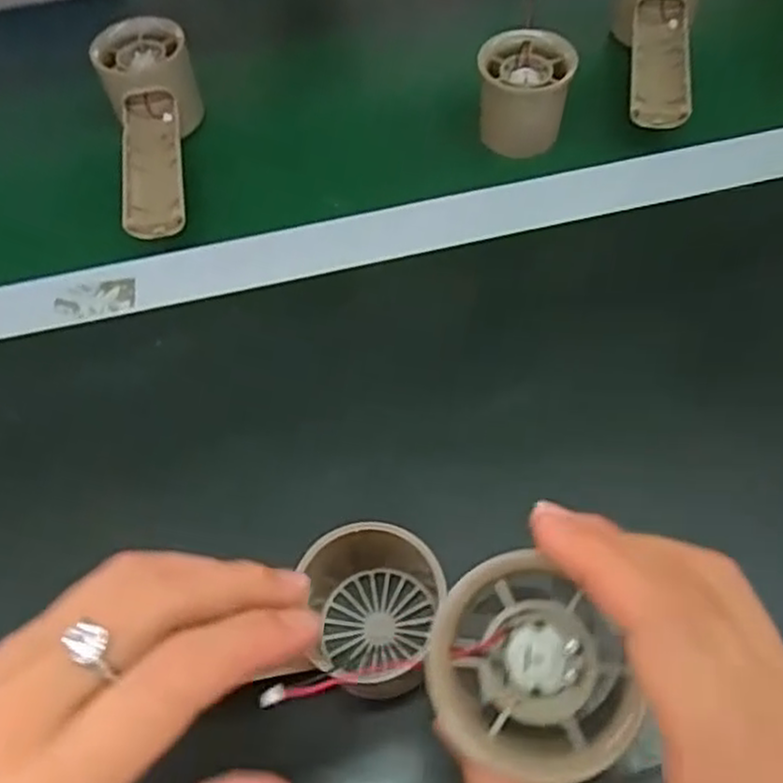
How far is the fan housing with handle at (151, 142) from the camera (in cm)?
44.7
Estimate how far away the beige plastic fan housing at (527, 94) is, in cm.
45.4
